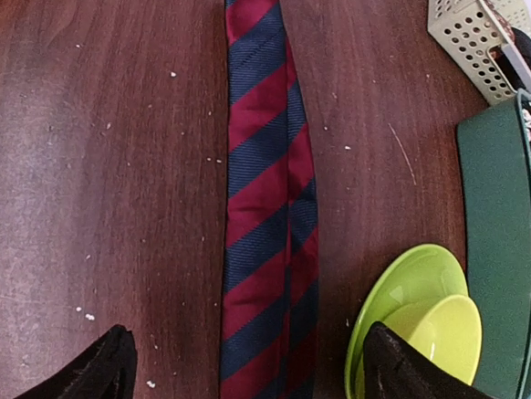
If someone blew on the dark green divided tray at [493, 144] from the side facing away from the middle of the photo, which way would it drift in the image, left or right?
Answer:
left
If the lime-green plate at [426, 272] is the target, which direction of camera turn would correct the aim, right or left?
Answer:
right
